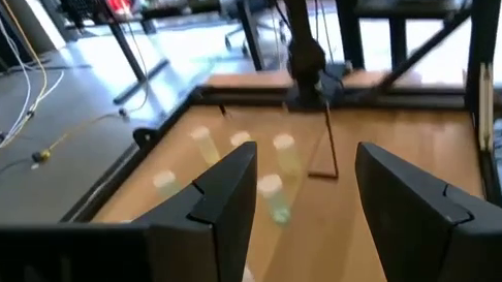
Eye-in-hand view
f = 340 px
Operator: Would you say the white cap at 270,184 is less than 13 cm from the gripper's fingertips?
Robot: Nope
